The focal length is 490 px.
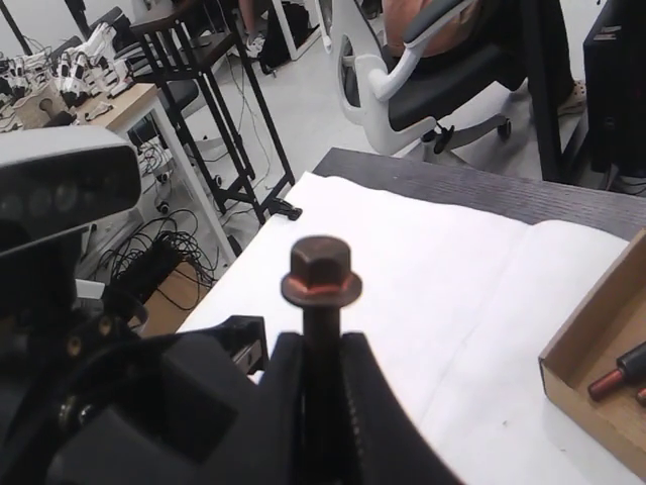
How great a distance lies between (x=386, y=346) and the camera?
48.1 cm

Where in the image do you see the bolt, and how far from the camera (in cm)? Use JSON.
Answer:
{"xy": [321, 274], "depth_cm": 10.8}

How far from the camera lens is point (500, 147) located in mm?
1804

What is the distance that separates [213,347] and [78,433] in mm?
38

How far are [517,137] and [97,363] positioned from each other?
6.069 ft

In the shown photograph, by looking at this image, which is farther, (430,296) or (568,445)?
(430,296)

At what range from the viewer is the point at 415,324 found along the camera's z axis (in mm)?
483

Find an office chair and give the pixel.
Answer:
(424, 71)

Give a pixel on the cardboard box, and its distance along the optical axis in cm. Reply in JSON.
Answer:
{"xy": [580, 349], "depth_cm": 39.8}

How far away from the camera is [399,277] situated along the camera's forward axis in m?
0.531

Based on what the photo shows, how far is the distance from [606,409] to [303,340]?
34.4 centimetres

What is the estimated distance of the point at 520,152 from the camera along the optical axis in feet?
5.729

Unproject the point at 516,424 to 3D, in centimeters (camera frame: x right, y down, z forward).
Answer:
(14.2, 15.3, 38.5)

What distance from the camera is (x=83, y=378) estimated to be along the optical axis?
0.124 meters

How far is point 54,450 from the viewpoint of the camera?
12.4 cm

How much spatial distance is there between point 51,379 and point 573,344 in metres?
0.374

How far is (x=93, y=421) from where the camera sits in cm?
13.1

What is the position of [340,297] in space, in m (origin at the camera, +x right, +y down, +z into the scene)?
(0.003, 0.016, 0.108)

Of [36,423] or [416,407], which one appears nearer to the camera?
[36,423]

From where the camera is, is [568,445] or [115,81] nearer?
[568,445]
